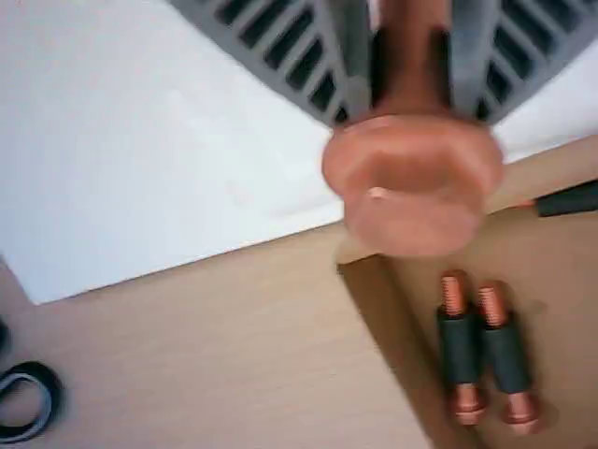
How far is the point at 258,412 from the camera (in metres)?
0.285

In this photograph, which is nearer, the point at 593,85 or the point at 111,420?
the point at 593,85

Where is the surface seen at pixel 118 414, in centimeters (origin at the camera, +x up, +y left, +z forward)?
(-12.6, 12.0, 28.2)

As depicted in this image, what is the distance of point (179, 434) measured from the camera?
281mm

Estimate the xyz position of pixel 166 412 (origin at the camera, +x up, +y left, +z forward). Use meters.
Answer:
(-0.126, 0.088, 0.284)

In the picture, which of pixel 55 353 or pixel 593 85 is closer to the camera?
pixel 593 85

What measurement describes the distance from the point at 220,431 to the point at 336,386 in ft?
0.273

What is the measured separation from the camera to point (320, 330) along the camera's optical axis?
0.280 metres

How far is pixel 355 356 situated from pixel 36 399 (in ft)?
0.704

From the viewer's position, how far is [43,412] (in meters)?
0.271

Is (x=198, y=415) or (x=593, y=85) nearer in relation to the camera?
(x=593, y=85)

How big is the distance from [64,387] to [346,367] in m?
0.189

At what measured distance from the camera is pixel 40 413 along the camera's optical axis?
273 mm

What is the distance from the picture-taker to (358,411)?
0.282m

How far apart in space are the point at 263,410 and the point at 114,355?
0.355ft

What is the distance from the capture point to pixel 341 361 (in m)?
0.281

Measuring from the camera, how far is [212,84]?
0.793 ft
